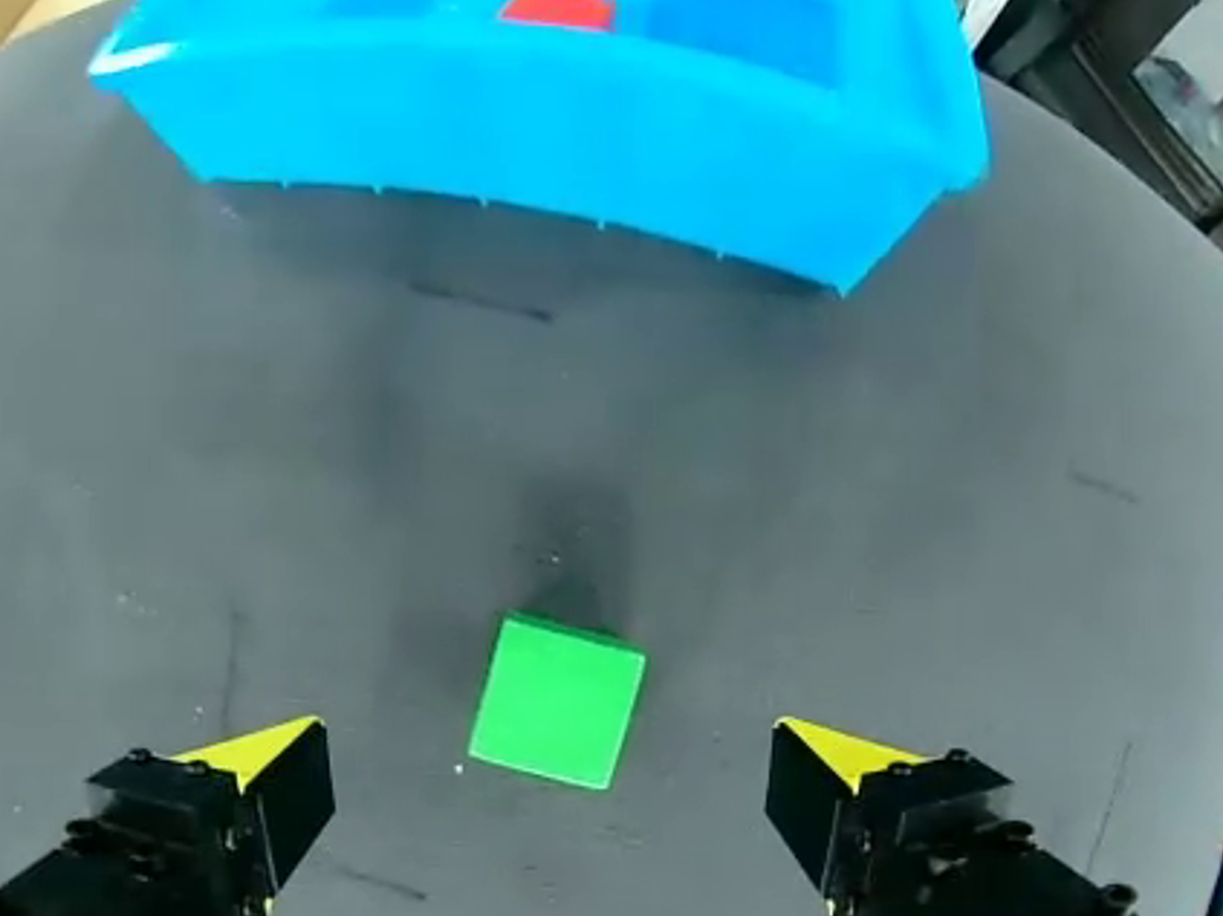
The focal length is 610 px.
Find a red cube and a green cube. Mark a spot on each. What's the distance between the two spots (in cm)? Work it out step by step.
Red cube: pixel (559, 10), depth ≈ 13.0 cm
Green cube: pixel (559, 703), depth ≈ 11.4 cm
Difference in the image plane ≈ 18.0 cm
Depth difference = 13.0 − 11.4 = 1.6 cm
Straight-line distance = √(difference in the image plane² + depth difference²) = √(18.0² + 1.6²) = 18.1 cm
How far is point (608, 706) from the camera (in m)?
0.11
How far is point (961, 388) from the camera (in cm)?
15.0
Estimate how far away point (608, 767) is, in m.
0.11
